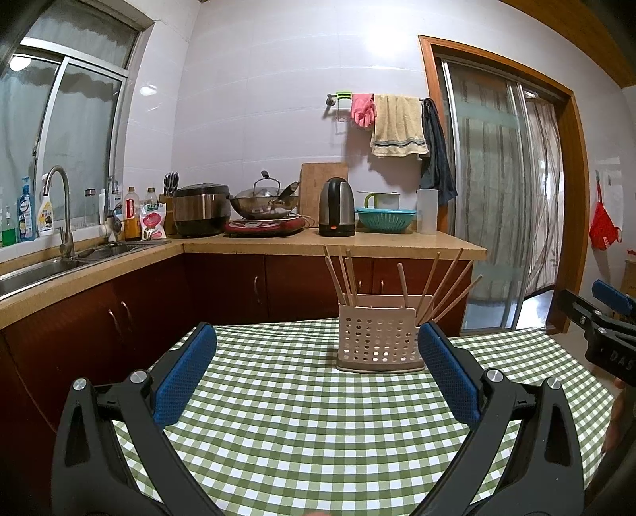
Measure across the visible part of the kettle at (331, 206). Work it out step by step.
Actual size ~ 13.7 cm
Edge pixels: (319, 206), (353, 206)
Size in the image = 353 - 319 = 34 px
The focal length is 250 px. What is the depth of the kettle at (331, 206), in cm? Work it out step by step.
Depth = focal length * actual size / size in the image = 250 * 13.7 / 34 = 100.7 cm
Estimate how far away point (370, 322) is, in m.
0.414
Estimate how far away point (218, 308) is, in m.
0.904
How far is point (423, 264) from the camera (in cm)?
75.3
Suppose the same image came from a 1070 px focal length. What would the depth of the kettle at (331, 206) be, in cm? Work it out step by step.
Depth = focal length * actual size / size in the image = 1070 * 13.7 / 34 = 431.1 cm
